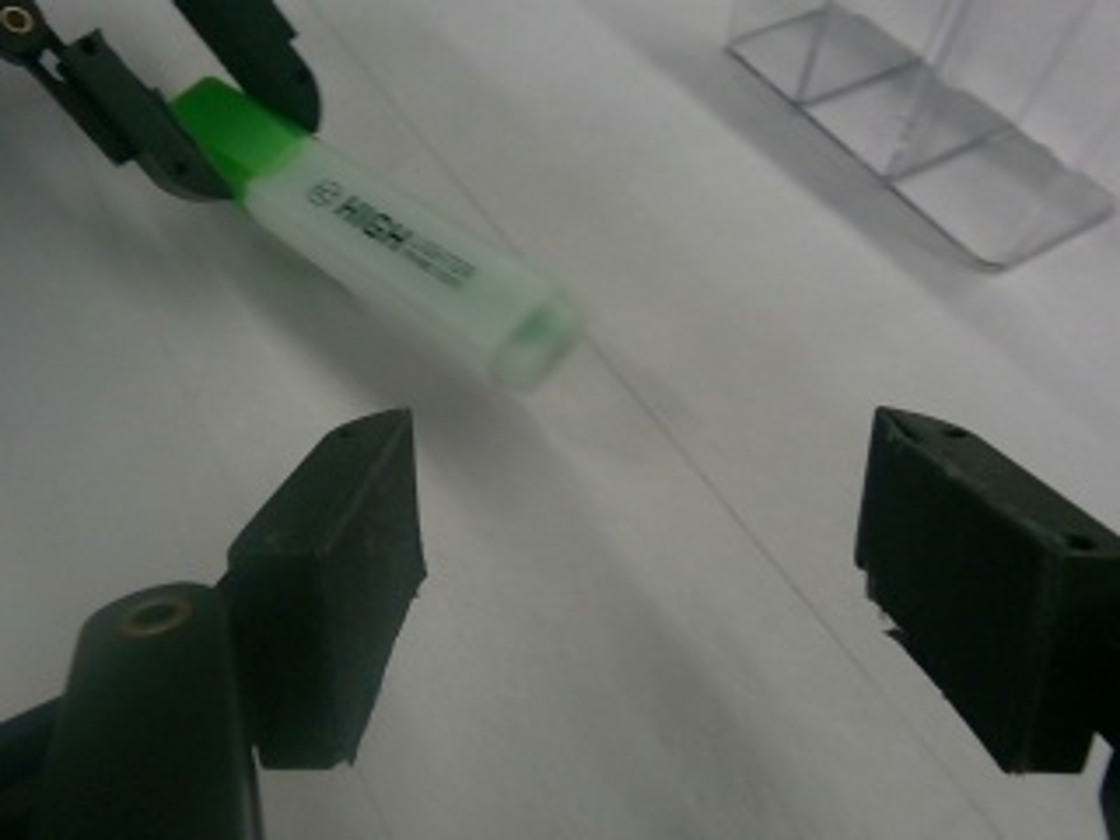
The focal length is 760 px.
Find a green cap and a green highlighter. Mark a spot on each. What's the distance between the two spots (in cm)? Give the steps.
Green cap: pixel (246, 138), depth ≈ 17.3 cm
Green highlighter: pixel (421, 271), depth ≈ 15.4 cm
Difference in the image plane ≈ 5.5 cm
Depth difference = 17.3 - 15.4 = 1.9 cm
Straight-line distance = √(difference in the image plane² + depth difference²) = √(5.5² + 1.9²) = 5.8 cm
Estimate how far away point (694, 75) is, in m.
0.258
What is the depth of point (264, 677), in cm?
6.9
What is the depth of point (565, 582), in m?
0.161
